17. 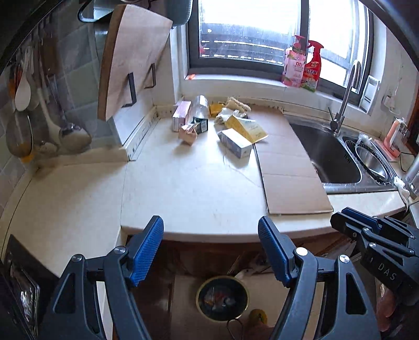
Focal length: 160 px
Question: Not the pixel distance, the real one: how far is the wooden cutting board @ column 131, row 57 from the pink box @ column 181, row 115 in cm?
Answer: About 24.4 centimeters

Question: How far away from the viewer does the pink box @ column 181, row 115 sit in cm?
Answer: About 45.5 centimeters

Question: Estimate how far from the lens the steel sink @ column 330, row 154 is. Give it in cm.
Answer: About 58.4 centimeters

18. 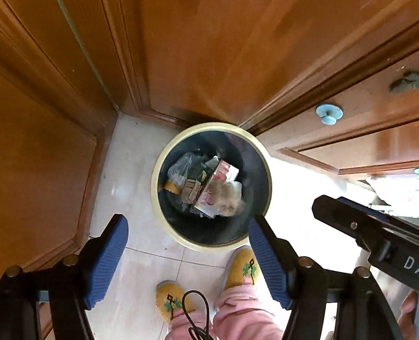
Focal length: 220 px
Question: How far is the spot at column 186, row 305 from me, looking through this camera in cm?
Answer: About 54.2 centimeters

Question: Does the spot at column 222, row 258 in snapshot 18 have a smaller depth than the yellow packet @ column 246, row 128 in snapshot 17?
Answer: No

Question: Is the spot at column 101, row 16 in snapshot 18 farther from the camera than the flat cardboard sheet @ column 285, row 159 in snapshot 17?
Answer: No

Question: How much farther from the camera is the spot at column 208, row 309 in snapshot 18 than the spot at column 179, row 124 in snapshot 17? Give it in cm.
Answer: 11.0 centimeters

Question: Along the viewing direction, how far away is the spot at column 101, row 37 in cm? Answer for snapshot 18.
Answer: About 20.3 centimeters

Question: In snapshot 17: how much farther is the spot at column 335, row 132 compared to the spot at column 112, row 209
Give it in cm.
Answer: About 26.6 centimeters

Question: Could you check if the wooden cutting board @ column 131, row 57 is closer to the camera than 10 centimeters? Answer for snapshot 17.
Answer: No

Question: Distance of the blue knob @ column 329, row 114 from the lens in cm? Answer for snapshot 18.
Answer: About 23.2 centimeters

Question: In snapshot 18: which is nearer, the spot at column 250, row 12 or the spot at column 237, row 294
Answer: The spot at column 250, row 12

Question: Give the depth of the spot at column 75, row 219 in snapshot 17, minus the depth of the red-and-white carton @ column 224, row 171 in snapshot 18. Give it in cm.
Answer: -25.2 centimeters

